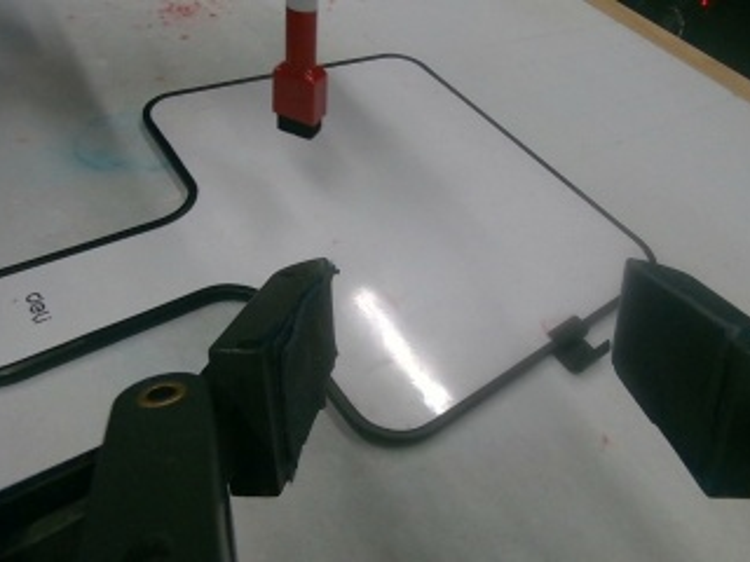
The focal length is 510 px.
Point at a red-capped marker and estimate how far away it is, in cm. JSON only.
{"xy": [298, 76], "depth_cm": 17.0}
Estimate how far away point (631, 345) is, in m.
0.096
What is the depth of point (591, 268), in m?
0.220
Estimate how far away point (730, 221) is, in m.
0.272
